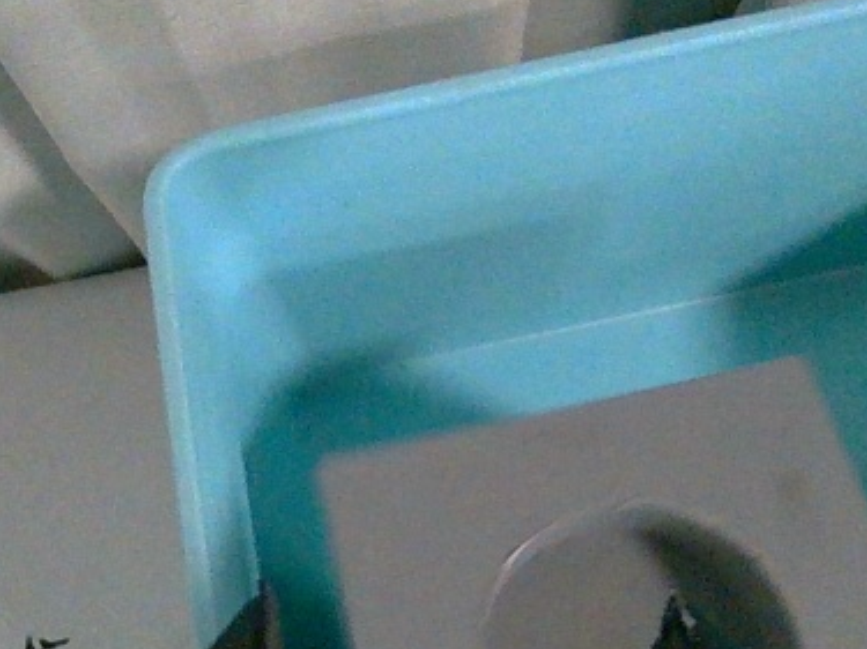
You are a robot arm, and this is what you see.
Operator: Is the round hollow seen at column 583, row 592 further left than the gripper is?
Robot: no
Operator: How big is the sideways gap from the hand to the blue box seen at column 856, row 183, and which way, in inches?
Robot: 4.3 inches right to line up with the blue box seen at column 856, row 183.
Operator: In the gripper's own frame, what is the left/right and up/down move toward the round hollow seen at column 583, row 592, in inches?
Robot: In the gripper frame, pointing the fingers straight at the round hollow seen at column 583, row 592 calls for a shift of 1.1 inches right and 1.3 inches down.
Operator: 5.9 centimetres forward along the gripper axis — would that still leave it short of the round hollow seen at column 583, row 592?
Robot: no
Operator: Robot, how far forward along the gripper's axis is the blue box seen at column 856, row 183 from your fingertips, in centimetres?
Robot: 14.1 centimetres ahead.
